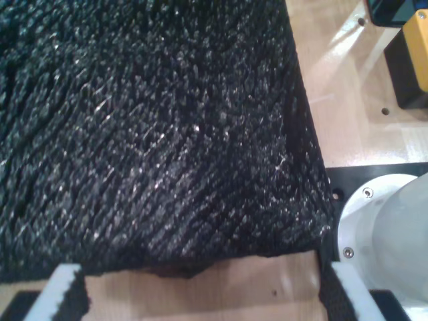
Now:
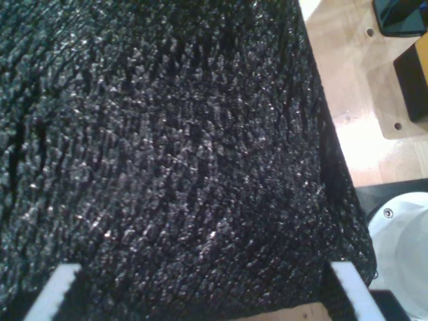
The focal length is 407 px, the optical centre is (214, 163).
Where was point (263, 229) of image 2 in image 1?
[218, 175]
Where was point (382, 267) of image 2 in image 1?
[358, 246]
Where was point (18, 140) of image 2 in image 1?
out of view
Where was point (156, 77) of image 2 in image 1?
[127, 31]
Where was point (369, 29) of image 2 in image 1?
[360, 19]
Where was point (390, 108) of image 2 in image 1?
[378, 93]
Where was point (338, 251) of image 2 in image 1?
[295, 204]
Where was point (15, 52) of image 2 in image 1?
[0, 4]
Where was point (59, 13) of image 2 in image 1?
out of view
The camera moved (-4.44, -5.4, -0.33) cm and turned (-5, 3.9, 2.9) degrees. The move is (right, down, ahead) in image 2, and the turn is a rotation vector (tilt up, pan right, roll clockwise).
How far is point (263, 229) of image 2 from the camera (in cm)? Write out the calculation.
Same point in image 1: (218, 175)
Lens distortion: small
With the camera's turn undone = (218, 175) rotated by (5, -3.9, -2.9) degrees = (190, 140)
Shift in y = 140 - 229 = -89 px
Pixels from centre = 140 - 163 = -23 px
Depth = (focal length * move down - pixels from centre * move ahead) / shift = (407 * (-5.4) - (-23) * (-0.33)) / (-89) = (-2197.8 - 7.59) / (-89) = -2205.39 / (-89) = 24.8 cm
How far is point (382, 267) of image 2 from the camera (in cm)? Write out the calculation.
Same point in image 1: (358, 246)
Lens distortion: small
With the camera's turn undone = (358, 246) rotated by (5, -3.9, -2.9) degrees = (329, 202)
Shift in y = 202 - 267 = -65 px
Pixels from centre = 202 - 163 = 39 px
Depth = (focal length * move down - pixels from centre * move ahead) / shift = (407 * (-5.4) - 39 * (-0.33)) / (-65) = (-2197.8 - (-12.87)) / (-65) = -2184.93 / (-65) = 33.6 cm
